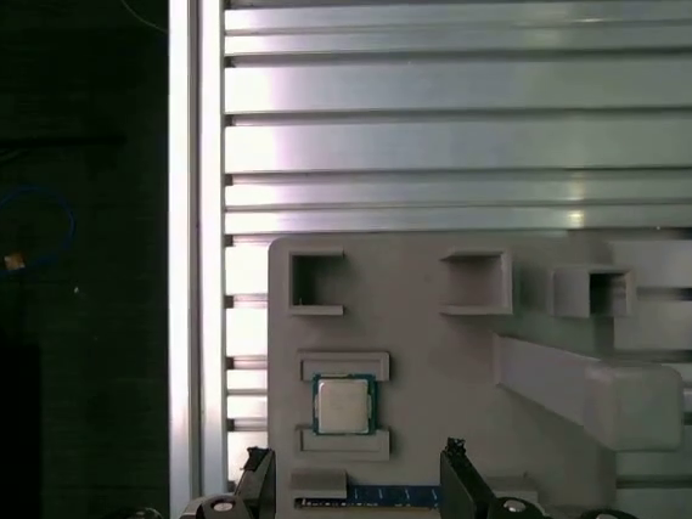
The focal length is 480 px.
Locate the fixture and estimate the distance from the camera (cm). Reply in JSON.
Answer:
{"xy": [477, 367], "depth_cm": 30.2}

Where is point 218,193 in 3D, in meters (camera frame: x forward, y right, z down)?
(0.315, -0.084, -0.043)

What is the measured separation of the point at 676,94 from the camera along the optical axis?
32.3cm

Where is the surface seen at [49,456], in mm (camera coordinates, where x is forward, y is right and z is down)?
(1122, -722, 479)

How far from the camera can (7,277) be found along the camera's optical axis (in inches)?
45.55

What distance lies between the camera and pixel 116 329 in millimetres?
1149

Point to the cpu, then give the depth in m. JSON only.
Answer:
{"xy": [343, 404], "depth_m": 0.286}

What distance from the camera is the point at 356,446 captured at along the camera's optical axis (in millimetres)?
288

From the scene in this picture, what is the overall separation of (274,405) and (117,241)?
1019 mm

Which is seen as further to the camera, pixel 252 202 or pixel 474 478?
pixel 252 202

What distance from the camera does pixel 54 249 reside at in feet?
3.823

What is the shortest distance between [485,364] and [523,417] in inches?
1.62

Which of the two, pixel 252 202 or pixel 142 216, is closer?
pixel 252 202

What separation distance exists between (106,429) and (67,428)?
9.7 centimetres

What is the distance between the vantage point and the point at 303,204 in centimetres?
31.6

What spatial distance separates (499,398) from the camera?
0.301 m

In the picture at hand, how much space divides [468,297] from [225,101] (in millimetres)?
204

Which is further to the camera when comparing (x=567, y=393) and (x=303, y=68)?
(x=303, y=68)

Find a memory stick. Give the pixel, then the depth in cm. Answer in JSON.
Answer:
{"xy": [367, 497], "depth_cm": 28.0}

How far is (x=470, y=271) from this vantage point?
306 millimetres
